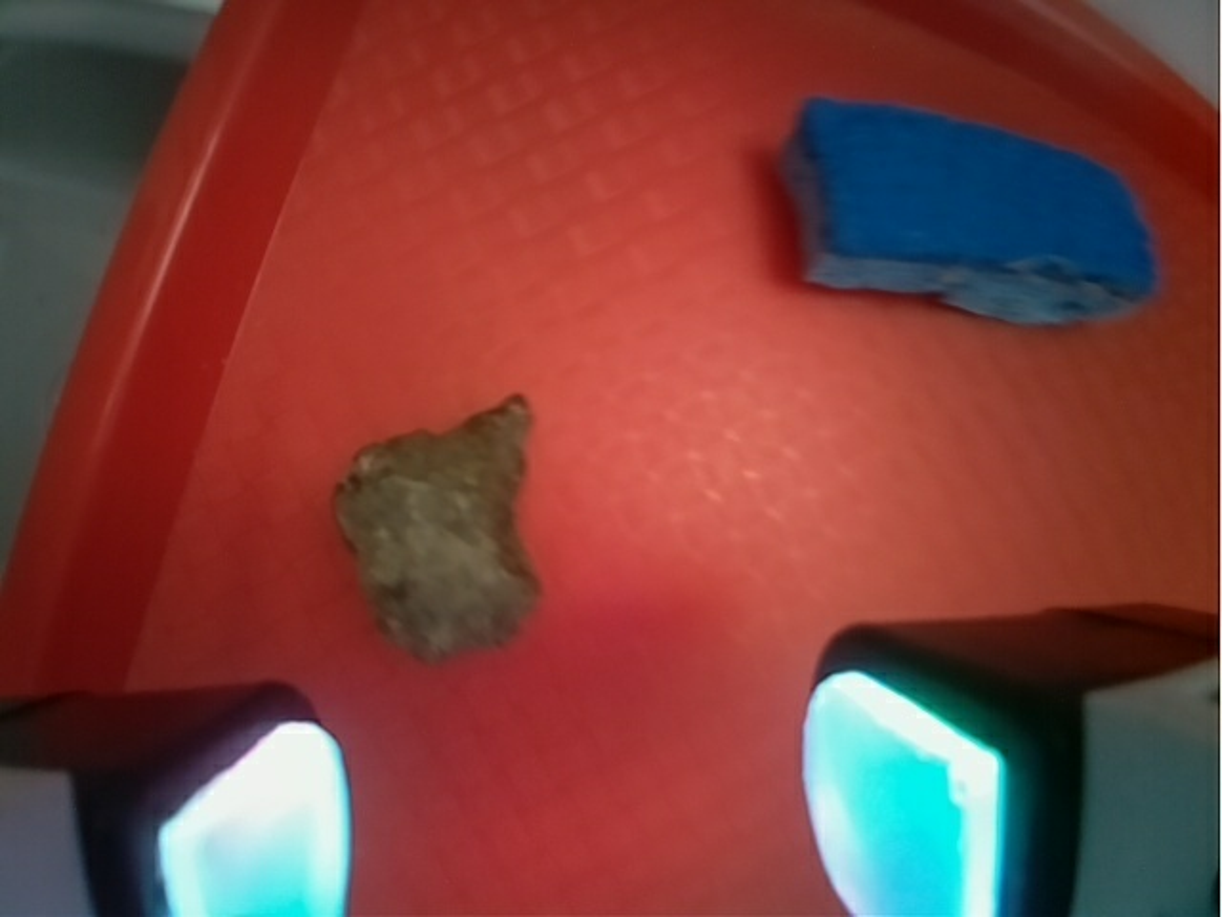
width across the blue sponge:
0.032 m
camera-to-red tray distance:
0.115 m
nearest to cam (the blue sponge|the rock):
The rock
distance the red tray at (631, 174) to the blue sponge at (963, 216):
0.058 m
